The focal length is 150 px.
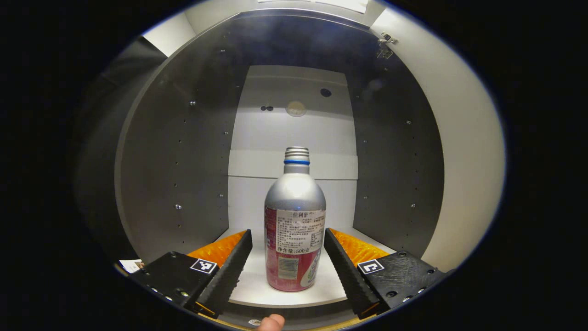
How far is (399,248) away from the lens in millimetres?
165

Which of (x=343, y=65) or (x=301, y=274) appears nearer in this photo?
(x=301, y=274)

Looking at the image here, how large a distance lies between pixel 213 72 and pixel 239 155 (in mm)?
228

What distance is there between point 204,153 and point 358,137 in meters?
0.366

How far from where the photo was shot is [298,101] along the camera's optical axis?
1.235 ft

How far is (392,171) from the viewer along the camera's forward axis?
228mm

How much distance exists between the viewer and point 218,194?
281 mm

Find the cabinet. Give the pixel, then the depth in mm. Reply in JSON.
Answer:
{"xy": [184, 161], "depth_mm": 160}

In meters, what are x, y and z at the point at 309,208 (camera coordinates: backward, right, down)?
(-0.112, 0.014, 0.038)

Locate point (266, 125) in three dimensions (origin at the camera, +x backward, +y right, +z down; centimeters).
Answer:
(-36.4, -6.6, -12.1)

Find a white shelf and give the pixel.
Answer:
(294, 294)

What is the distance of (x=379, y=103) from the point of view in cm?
25.4

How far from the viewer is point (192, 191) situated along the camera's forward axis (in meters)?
0.180

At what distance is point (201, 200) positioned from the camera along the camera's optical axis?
0.208m

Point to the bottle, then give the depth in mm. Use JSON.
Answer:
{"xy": [295, 225], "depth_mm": 109}

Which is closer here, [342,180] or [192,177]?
[192,177]

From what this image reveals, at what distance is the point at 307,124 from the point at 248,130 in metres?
0.154

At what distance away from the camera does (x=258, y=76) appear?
37.8cm

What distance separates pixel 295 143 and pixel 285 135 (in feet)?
0.113

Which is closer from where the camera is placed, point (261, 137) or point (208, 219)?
point (208, 219)
